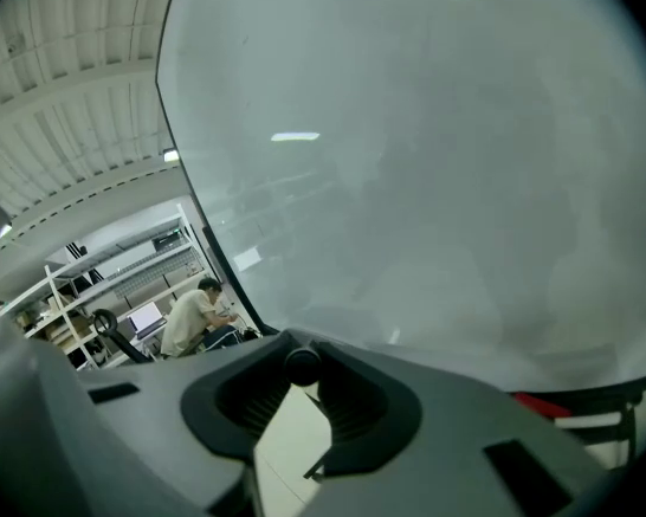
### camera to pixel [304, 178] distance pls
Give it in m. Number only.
0.15

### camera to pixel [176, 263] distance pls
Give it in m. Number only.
2.30

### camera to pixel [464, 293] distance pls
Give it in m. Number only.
0.11

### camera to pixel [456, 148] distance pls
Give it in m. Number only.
0.07

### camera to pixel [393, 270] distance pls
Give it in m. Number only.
0.14

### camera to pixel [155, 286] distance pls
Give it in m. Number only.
2.61

